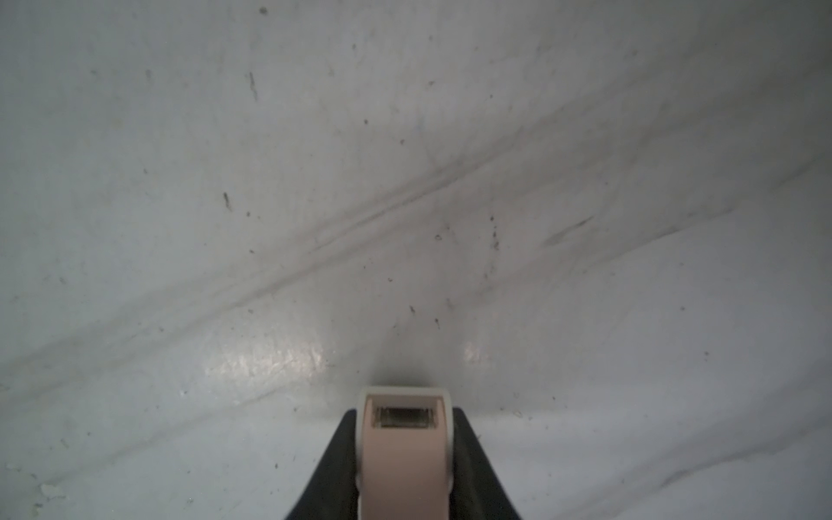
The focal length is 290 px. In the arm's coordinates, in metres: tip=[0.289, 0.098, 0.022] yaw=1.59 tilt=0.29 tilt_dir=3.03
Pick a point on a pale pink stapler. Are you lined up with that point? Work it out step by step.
Pale pink stapler: pixel (406, 453)
Spot straight below the gripper: (405, 425)
Gap right in the image ≈ -0.001 m
Gap up in the image ≈ 0.005 m, ignoring height (the point only appears below the landing spot because of the viewpoint)
Image right, in the arm's axes = (cos(yaw), sin(yaw)) = (cos(1.59), sin(1.59)) = (-0.019, 1.000)
Image up, in the arm's axes = (-sin(yaw), cos(yaw)) = (-1.000, -0.019)
Move = gap right × image right + gap up × image up = -0.001 × (-0.019, 1.000) + 0.005 × (-1.000, -0.019) = (-0.005, -0.001) m
Target = tip + move = (0.289, 0.098) + (-0.005, -0.001) = (0.284, 0.097) m
Length of the move = √((-0.005)² + (-0.001)²) = 0.005 m
Lined up (within 0.02 m)? 0.005 < 0.02, so yes
